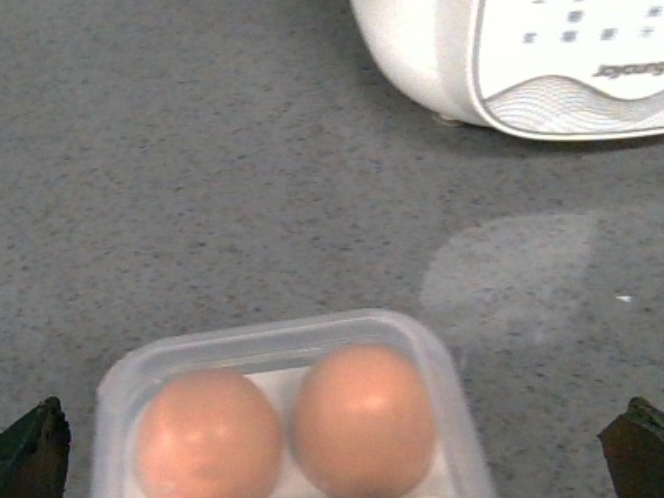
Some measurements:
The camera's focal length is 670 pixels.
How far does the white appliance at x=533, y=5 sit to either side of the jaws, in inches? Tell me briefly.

It's 3.4 inches to the right.

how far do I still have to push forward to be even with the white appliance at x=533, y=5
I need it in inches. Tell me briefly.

Looks like 7.3 inches.

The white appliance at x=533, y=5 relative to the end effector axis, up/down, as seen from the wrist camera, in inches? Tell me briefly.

Roughly 1.4 inches up.

